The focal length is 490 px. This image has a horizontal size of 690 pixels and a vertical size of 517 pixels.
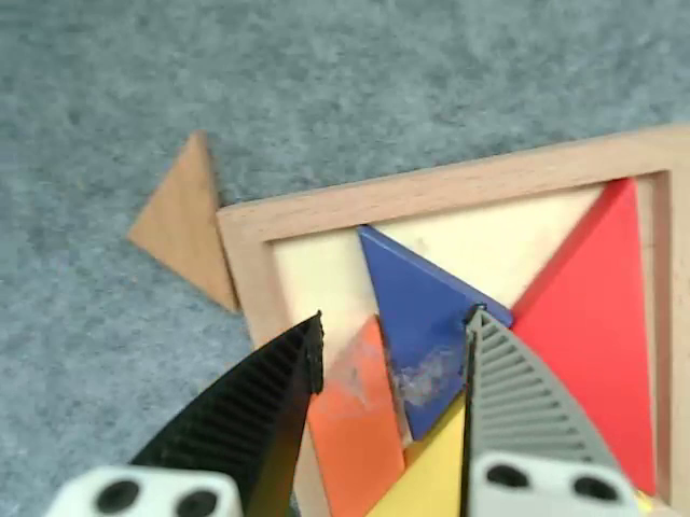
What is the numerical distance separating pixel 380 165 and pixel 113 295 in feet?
0.281

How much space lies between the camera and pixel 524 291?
13.5 cm

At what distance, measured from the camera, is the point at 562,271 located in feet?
0.413

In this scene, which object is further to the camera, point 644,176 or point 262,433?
point 644,176

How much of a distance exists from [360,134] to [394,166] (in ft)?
0.040

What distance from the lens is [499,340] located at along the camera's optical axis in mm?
109

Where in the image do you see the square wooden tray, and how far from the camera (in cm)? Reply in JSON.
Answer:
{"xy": [431, 189], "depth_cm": 12.0}

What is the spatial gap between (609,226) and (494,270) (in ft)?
0.098

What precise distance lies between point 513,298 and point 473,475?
0.072 m

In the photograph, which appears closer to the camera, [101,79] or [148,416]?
[101,79]

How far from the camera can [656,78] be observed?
4.69 inches

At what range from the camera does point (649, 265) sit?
129 mm

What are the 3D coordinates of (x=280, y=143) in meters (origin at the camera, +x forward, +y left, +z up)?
(0.128, 0.017, 0.030)

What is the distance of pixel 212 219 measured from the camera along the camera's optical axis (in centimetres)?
12.5

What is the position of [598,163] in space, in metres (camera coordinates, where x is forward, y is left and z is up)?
(0.117, -0.061, 0.023)

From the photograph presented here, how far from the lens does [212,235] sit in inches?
4.96

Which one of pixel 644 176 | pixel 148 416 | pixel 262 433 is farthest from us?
pixel 148 416

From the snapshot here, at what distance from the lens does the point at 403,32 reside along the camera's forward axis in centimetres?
11.9
